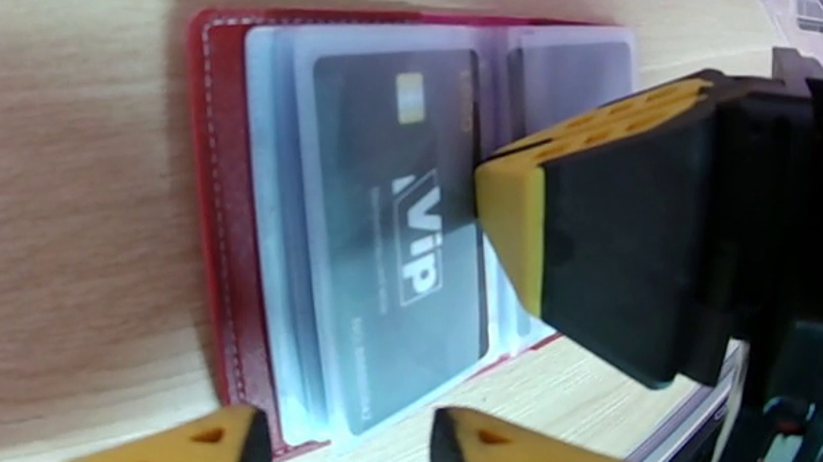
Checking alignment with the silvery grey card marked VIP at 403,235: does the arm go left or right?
right

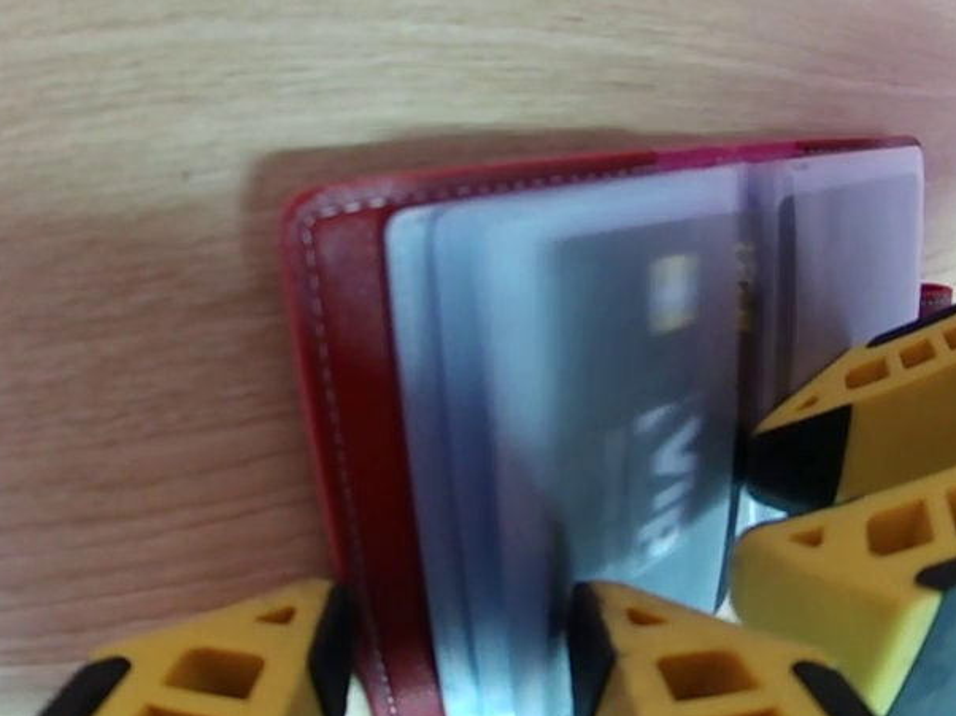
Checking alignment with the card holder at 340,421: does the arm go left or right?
left

